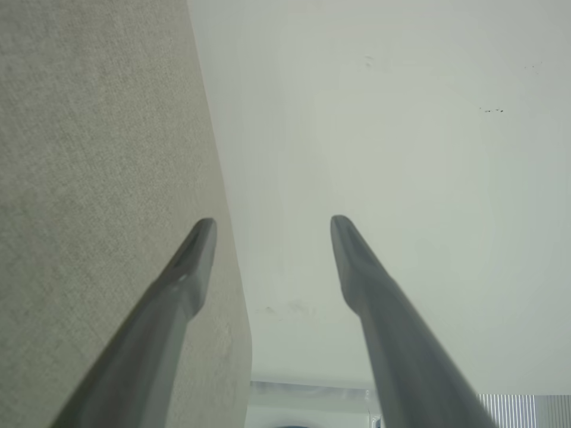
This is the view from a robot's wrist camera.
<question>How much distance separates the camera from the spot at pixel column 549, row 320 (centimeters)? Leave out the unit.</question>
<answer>76.1</answer>
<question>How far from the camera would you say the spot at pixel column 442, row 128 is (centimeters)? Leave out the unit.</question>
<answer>58.4</answer>
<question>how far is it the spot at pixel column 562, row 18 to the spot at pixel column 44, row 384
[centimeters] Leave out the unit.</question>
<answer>80.0</answer>
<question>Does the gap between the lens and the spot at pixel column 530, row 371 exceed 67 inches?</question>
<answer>No</answer>
